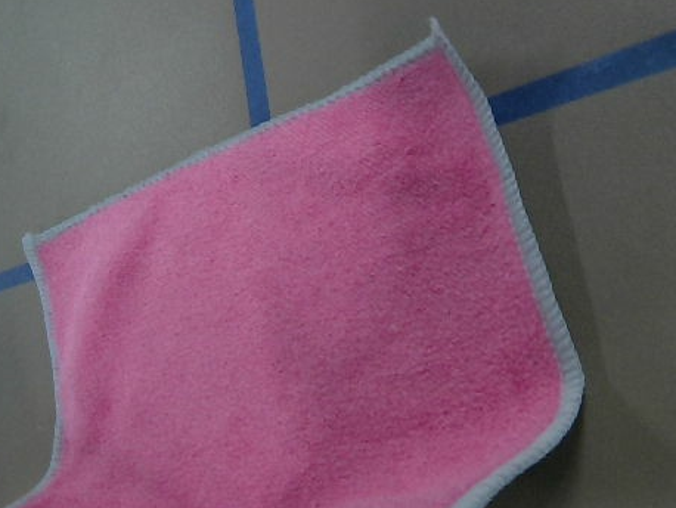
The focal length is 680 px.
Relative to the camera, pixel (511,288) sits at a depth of 0.21 m.
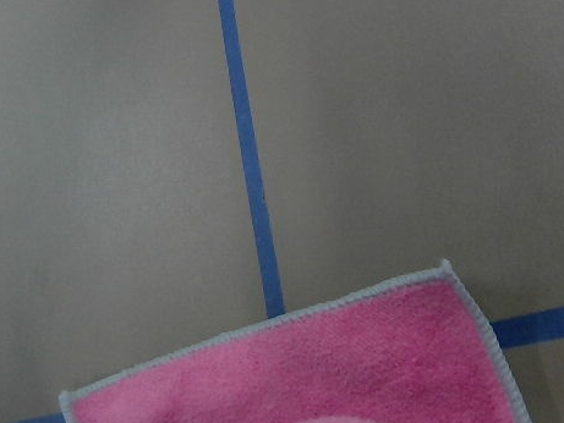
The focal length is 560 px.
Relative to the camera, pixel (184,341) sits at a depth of 0.30 m.
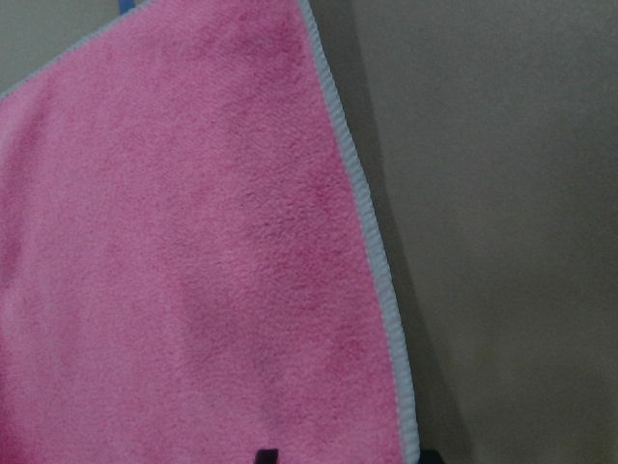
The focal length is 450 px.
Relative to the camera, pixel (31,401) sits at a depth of 0.25 m.
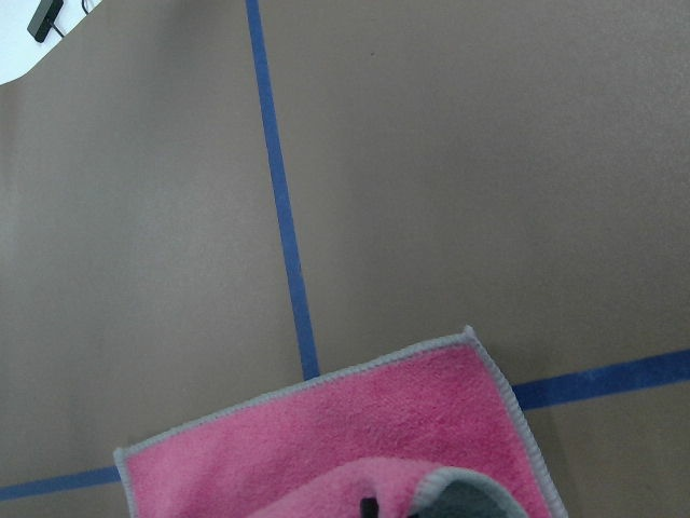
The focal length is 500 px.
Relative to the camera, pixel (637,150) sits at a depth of 0.19 m.
